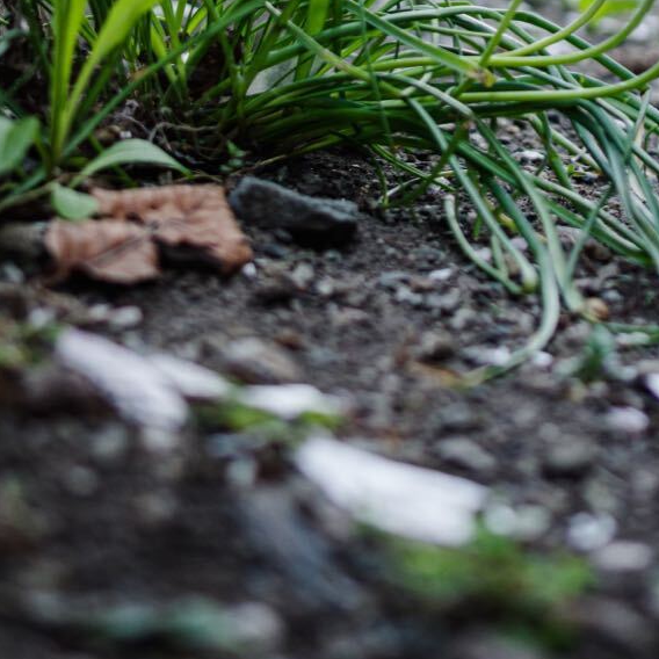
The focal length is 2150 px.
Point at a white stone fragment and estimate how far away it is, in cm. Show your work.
Location: (393, 491)
Opposite edges: (296, 456), (473, 522)
Apparent size = √((473 − 296)² + (522 − 456)²) = 189 px
Actual size ≈ 3.4 cm
Depth = focal length × actual size ÷ apparent size = 2150 × 3.4 ÷ 189 = 38.7 cm
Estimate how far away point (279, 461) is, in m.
0.388
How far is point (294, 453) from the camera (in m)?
0.391
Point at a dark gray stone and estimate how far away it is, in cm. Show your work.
Location: (292, 212)
Opposite edges: (229, 196), (355, 229)
Apparent size = √((355 − 229)² + (229 − 196)²) = 130 px
Actual size ≈ 2.9 cm
Depth = focal length × actual size ÷ apparent size = 2150 × 2.9 ÷ 130 = 48.0 cm
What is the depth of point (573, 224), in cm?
48.4
